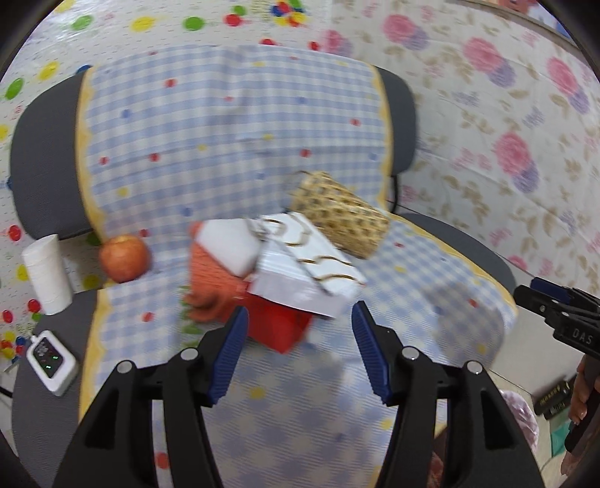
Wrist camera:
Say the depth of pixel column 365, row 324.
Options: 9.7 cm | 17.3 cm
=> 9.7 cm
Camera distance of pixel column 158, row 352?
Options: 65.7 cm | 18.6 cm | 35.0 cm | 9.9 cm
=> 18.6 cm
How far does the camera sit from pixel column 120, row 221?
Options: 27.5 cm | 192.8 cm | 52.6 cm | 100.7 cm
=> 27.5 cm
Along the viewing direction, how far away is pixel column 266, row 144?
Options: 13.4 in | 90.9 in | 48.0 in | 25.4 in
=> 13.4 in
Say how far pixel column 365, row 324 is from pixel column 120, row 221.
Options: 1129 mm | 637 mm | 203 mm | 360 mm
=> 360 mm
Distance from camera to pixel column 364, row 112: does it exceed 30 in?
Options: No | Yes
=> No
